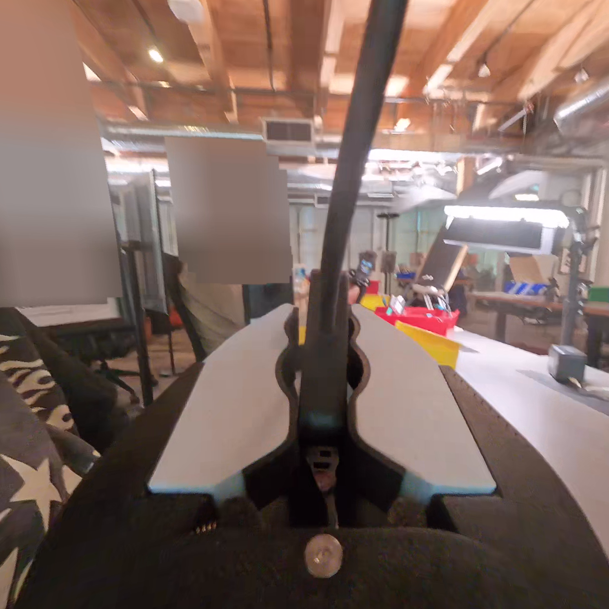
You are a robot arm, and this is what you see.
farthest of point 97,45 and point 429,130: point 429,130
depth margin point 111,128 over point 353,16: 1.03 metres
point 111,128 distance from point 389,412: 5.57 metres
point 384,383 distance to camera: 0.09 metres
dist point 429,130 to point 97,45: 4.28 metres
